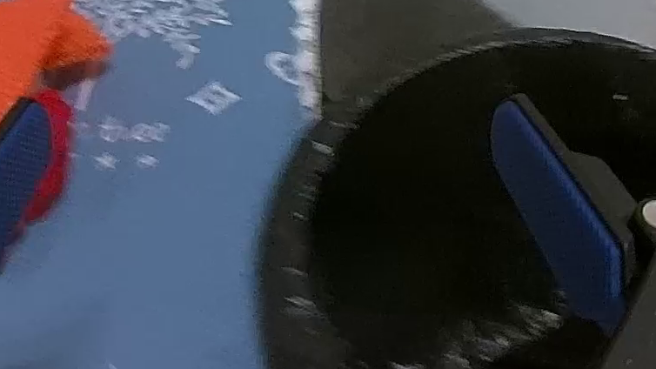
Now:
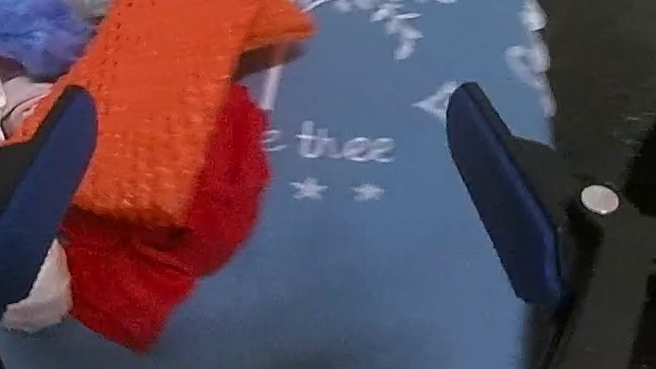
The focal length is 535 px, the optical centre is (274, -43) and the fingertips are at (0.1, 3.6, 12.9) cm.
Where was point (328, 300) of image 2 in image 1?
[113, 236]
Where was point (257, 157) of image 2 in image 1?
[68, 141]
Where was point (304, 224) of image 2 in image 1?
[101, 185]
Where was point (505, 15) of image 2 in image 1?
[276, 30]
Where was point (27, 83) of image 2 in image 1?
out of view
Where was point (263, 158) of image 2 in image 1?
[73, 142]
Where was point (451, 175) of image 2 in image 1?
[207, 146]
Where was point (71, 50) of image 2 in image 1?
out of view
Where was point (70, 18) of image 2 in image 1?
out of view
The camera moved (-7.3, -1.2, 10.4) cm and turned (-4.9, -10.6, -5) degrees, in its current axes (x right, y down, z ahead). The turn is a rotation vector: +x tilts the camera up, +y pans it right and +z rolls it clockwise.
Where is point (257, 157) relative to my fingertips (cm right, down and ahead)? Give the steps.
In image 1: (68, 141)
Lens distortion: too large to triangulate
Estimated depth ≈ 20.3 cm
Right of the camera ≈ -0.7 cm
Down from the camera ≈ 8.0 cm
Offset = (right, down, depth) − fingertips = (-0.7, 8.0, 20.3) − (0.1, 3.6, 12.9) = (-0.8, 4.4, 7.4) cm
Between the fingers? no
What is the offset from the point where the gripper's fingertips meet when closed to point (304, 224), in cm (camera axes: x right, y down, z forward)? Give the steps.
In image 1: (101, 185)
Lens distortion: too large to triangulate
Estimated depth ≈ 21.3 cm
Right of the camera ≈ 1.3 cm
Down from the camera ≈ 11.7 cm
Offset = (right, down, depth) − fingertips = (1.3, 11.7, 21.3) − (0.1, 3.6, 12.9) = (1.2, 8.1, 8.4) cm
Between the fingers? no
